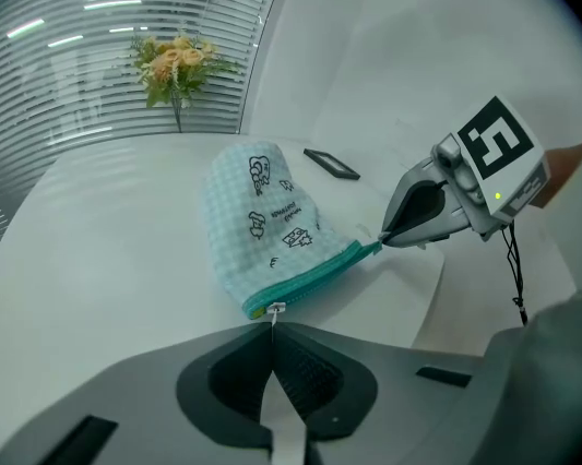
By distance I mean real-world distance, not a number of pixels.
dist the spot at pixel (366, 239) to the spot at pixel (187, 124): 53.2 centimeters
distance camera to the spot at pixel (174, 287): 11.0 centimeters
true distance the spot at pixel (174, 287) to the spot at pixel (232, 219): 7.6 centimeters
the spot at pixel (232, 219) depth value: 14.1 centimeters
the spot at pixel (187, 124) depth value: 37.0 centimeters
